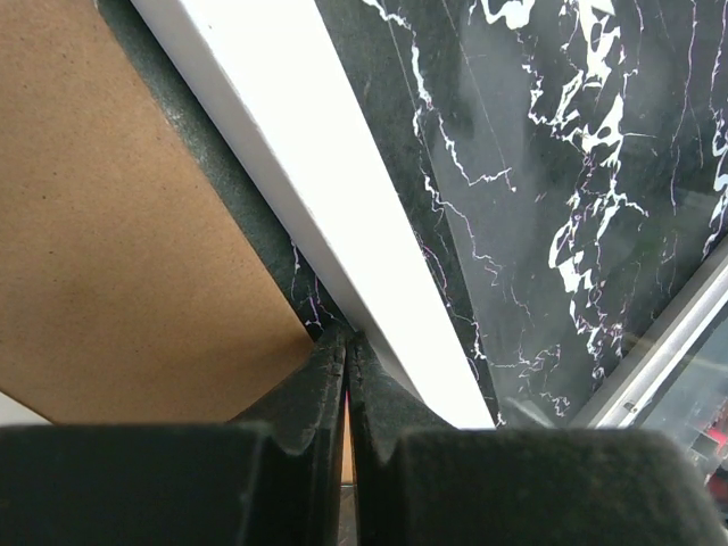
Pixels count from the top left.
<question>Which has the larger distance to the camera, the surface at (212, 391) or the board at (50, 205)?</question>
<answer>The surface at (212, 391), I'd say.</answer>
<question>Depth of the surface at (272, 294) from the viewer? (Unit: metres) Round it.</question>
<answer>It's 0.13 metres away.</answer>
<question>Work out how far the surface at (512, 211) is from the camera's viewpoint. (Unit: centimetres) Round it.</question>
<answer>18 centimetres or so.</answer>
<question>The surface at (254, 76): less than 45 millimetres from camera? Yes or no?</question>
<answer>No.</answer>
